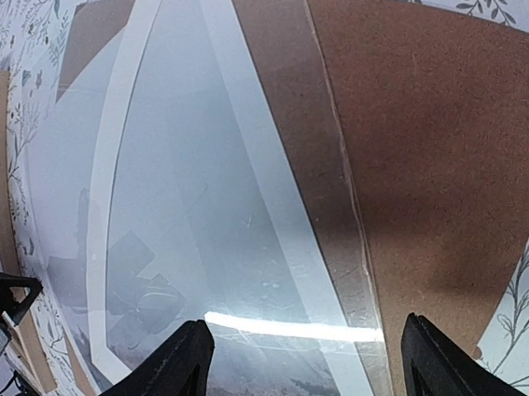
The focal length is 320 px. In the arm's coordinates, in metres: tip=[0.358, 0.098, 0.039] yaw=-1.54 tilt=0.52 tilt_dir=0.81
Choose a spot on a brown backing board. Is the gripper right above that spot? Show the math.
Brown backing board: pixel (449, 99)
Spot straight below the gripper: (334, 296)
Error right in the image: about 0.044 m
Error up in the image: about 0.077 m
Image right, in the arm's axes = (cos(yaw), sin(yaw)) = (cos(-1.54), sin(-1.54)) = (0.031, -1.000)
Image up, in the arm's axes = (-sin(yaw), cos(yaw)) = (1.000, 0.031)
Move = error right * image right + error up * image up = 0.044 * (0.031, -1.000) + 0.077 * (1.000, 0.031) = (0.078, -0.042) m
Target = tip + move = (0.358, 0.098) + (0.078, -0.042) = (0.436, 0.056) m
Length of the move = sqrt(0.078^2 + (-0.042)^2) = 0.089 m
Lined up (within 0.02 m)? 0.089 >= 0.02, so no
